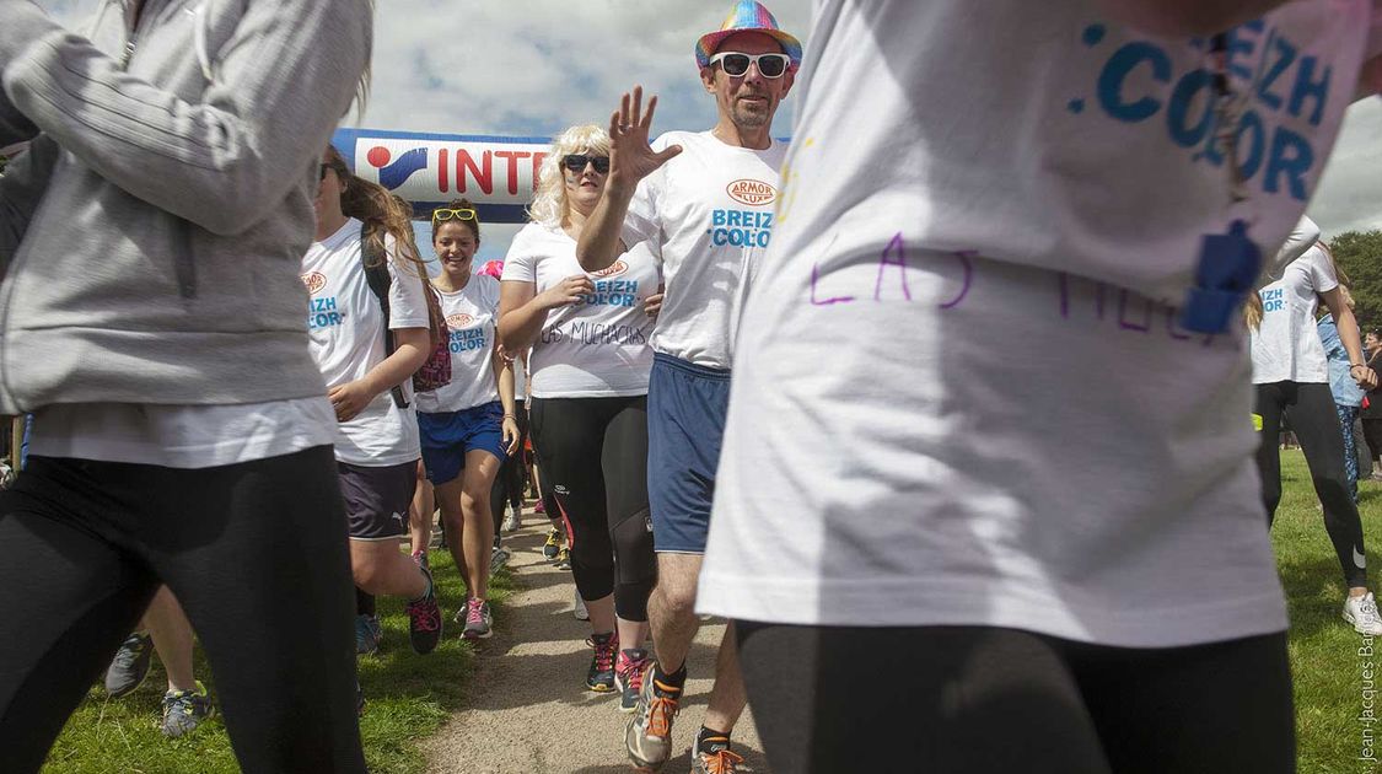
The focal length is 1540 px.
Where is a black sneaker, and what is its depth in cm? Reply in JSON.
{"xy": [424, 619], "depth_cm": 437.6}
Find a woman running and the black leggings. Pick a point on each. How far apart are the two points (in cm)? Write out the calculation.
Woman running: at (590, 399), depth: about 396.8 cm
Black leggings: at (601, 493), depth: about 397.8 cm
Offset in the image plane: about 24.1 cm
Depth offset = 397.8 - 396.8 = 1.0 cm
Straight-line distance = sqrt(offset in the image plane^2 + depth offset^2) = sqrt(24.1^2 + 1.0^2) = 24.1 cm
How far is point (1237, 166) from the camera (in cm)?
190.6
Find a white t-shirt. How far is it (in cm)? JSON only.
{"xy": [181, 433], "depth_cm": 218.8}
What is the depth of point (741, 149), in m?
3.531
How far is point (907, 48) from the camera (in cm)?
185.8
